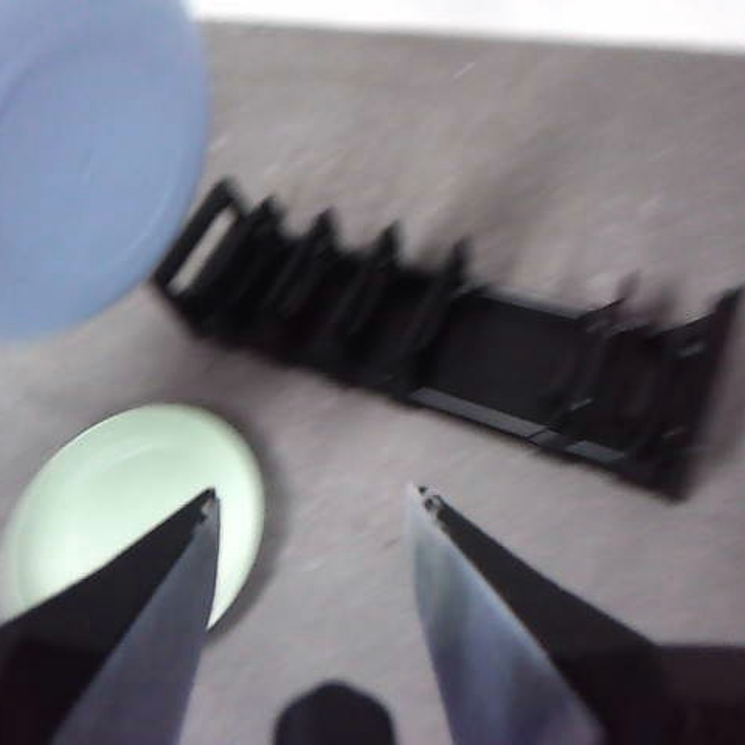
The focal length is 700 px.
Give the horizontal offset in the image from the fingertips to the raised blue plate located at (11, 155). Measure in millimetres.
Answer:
Left 127 mm.
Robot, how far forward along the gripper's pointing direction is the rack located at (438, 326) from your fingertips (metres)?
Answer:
0.39 m.
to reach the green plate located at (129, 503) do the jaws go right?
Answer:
No.
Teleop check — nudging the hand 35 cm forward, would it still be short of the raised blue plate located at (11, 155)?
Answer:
No.
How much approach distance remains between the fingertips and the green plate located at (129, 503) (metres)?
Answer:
0.35 m.
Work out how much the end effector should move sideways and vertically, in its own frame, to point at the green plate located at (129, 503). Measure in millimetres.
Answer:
Left 151 mm / down 221 mm.
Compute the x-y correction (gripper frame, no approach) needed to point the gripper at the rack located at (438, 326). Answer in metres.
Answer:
Right 0.09 m / down 0.09 m.
